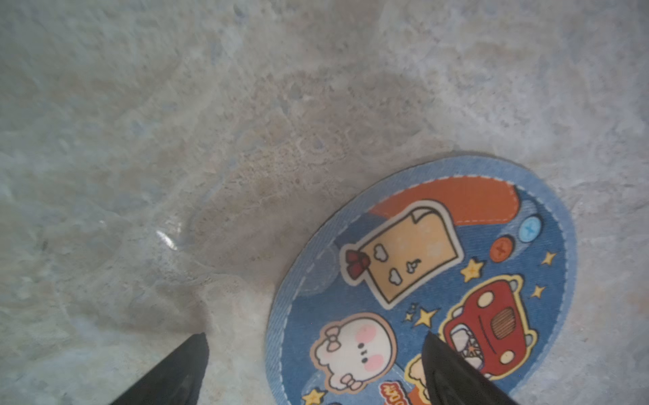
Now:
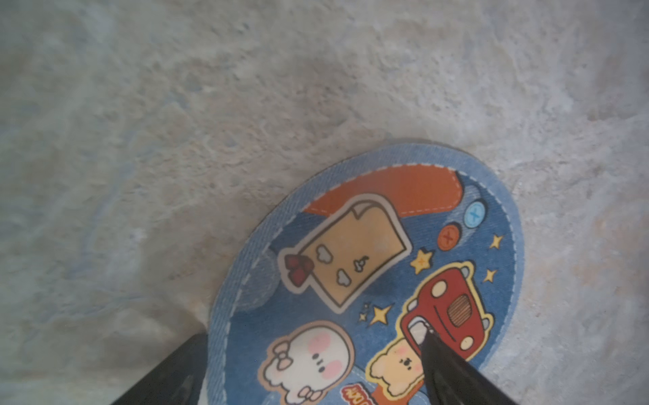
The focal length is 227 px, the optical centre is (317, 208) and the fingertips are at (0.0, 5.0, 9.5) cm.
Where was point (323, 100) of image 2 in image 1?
[402, 112]
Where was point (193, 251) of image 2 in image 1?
[273, 238]
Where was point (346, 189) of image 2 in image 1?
[408, 195]
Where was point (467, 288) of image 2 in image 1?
[514, 302]
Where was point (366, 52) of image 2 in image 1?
[446, 70]
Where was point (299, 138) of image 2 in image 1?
[376, 145]
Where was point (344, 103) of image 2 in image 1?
[420, 116]
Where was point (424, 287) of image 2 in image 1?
[471, 296]
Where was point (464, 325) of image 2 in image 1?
[506, 339]
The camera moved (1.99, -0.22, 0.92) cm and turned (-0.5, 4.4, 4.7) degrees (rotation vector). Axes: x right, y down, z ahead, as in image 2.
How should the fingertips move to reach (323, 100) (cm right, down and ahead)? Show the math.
Same point in image 1: (402, 112)
Lens distortion: small
With the camera's turn undone = (402, 112) rotated by (0.5, -4.4, -4.7) degrees = (375, 106)
Shift in x = 375 − 323 = 52 px
Pixels from centre = 375 − 317 = 58 px
Depth = (focal length × move right − pixels from centre × move ahead) ÷ shift = (227 × 1.99 − 58 × 0.92) ÷ 52 = (451.73 − 53.36) ÷ 52 = 398.37 ÷ 52 = 7.7 cm
Right of the camera ≈ 0.2 cm
Down from the camera ≈ -3.4 cm
From the fingertips = (right, down, depth) − fingertips = (0.2, -3.4, 7.7) − (0.0, 5.0, 9.5) = (0.2, -8.4, -1.8) cm
Between the fingers? no
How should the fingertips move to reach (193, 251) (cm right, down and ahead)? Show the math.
Same point in image 1: (273, 238)
Lens distortion: small
With the camera's turn undone = (273, 238) rotated by (0.5, -4.4, -4.7) degrees = (257, 241)
Shift in x = 257 − 193 = 64 px
Pixels from centre = 257 − 317 = -60 px
Depth = (focal length × move right − pixels from centre × move ahead) ÷ shift = (227 × 1.99 − (-60) × 0.92) ÷ 64 = (451.73 − (-55.2)) ÷ 64 = 506.93 ÷ 64 = 7.9 cm
Right of the camera = (x − centre x) × depth ÷ focal length = (193 − 317) × 7.9 ÷ 227 = -4.3 cm
Down from the camera = (y − centre y) × depth ÷ focal length = (251 − 208) × 7.9 ÷ 227 = 1.5 cm
From the fingertips = (right, down, depth) − fingertips = (-4.3, 1.5, 7.9) − (0.0, 5.0, 9.5) = (-4.3, -3.5, -1.6) cm
Between the fingers? no
